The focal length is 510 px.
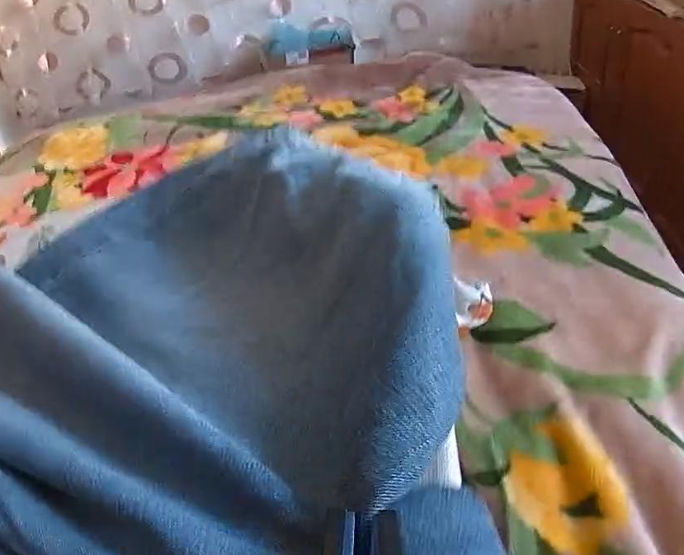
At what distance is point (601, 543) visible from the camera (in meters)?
0.334

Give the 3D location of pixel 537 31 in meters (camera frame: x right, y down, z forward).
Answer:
(0.729, -1.006, 1.731)

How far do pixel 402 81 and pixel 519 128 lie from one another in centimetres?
33.6

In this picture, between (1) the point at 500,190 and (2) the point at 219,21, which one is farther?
(2) the point at 219,21

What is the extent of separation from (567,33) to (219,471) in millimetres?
2122

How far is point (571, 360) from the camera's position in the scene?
0.495 meters

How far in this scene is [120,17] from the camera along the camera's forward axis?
5.470 ft

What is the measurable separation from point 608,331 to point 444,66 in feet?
3.007

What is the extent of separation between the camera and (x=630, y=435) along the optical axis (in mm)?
411

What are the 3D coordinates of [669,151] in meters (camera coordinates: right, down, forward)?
(0.935, -0.427, 1.243)

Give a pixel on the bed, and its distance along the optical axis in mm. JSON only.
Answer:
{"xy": [655, 347], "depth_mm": 494}

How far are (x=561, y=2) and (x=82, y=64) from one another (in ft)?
6.097

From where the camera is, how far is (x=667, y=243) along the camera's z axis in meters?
1.312

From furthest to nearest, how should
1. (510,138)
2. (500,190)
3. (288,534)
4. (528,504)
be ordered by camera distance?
1. (510,138)
2. (500,190)
3. (528,504)
4. (288,534)

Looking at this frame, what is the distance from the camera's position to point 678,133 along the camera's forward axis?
1.182 meters

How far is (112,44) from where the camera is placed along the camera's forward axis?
5.683 ft

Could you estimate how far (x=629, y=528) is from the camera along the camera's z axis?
1.111 feet

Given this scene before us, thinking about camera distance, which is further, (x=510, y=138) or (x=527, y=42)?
(x=527, y=42)
